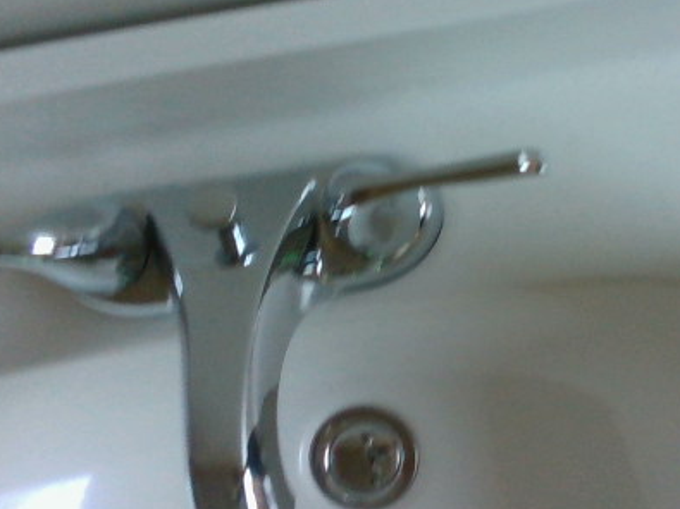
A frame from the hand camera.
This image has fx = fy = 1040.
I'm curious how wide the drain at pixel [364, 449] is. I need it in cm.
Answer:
3.6 centimeters
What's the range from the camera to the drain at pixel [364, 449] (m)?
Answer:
0.375 meters
